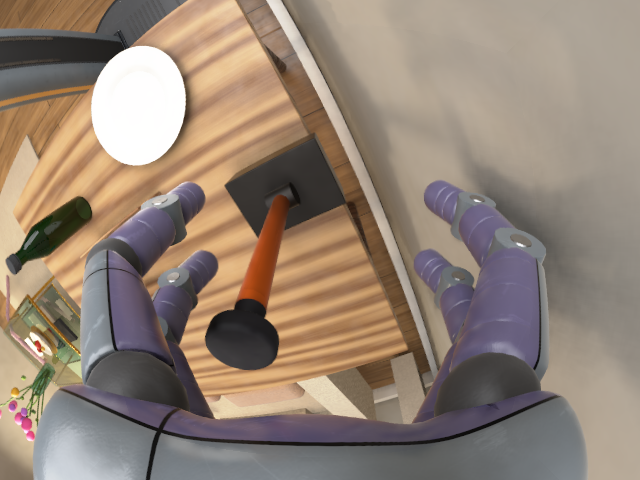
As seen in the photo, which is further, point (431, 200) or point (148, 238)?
point (431, 200)

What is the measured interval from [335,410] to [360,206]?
1.062 meters

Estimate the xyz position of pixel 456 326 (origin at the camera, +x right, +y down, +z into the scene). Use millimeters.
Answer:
(62, 39, 111)

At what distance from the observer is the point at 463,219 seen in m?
0.109

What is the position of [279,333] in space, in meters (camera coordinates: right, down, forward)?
(-0.091, 0.210, 0.591)

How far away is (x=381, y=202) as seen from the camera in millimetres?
1319

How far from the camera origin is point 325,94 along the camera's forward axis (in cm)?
98.5

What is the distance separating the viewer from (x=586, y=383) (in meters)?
0.065

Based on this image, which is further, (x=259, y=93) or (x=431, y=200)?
(x=259, y=93)

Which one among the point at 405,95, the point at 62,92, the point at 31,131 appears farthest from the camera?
the point at 31,131

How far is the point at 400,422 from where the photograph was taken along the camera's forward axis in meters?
1.926

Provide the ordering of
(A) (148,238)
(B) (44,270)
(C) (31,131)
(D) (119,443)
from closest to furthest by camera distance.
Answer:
(D) (119,443) < (A) (148,238) < (C) (31,131) < (B) (44,270)

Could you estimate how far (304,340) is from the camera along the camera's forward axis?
60.3 centimetres

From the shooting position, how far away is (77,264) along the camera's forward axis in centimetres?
50.2

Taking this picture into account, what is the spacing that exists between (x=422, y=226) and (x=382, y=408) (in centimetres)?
234.0

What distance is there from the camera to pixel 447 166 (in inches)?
6.91

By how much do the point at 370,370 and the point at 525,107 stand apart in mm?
2313

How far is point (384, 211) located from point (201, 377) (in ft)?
3.622

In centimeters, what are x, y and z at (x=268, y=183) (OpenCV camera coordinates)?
(-6.9, -7.5, 35.9)

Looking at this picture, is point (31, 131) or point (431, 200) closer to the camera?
point (431, 200)

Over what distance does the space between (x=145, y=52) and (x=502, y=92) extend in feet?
1.503

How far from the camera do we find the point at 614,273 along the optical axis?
4.7cm

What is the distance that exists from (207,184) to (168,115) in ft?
0.429
